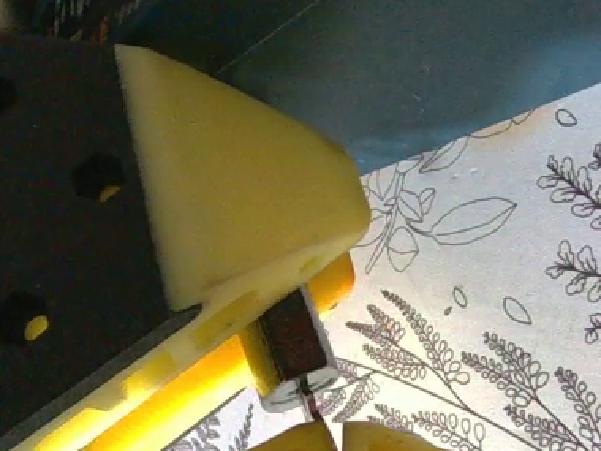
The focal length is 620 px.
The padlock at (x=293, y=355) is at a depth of 0.091 metres.
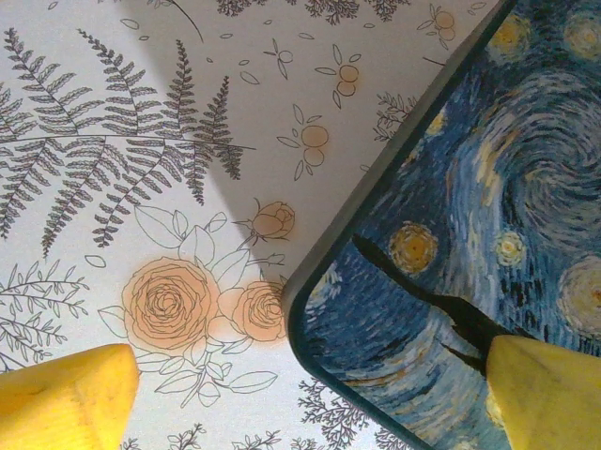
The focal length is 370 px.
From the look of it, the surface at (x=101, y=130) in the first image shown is 0.075 metres from the camera.
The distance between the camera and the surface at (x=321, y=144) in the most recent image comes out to 0.173 metres.
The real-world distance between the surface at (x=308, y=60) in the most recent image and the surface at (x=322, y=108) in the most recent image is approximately 0.025 metres.
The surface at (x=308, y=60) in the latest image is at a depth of 0.177 metres.
